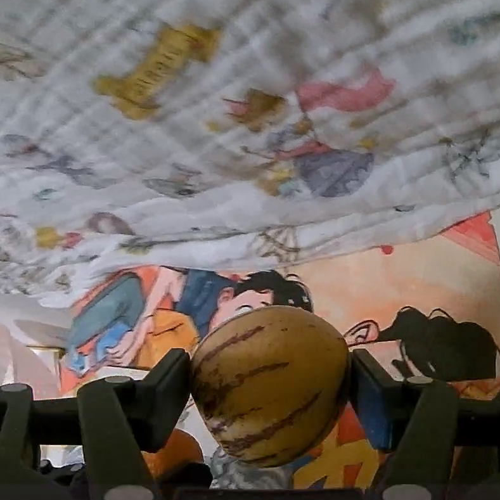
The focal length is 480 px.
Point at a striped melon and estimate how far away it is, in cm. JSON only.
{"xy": [272, 371], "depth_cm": 11.6}
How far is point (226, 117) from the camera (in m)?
0.215
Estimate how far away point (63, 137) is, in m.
0.253
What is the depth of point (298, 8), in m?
0.160
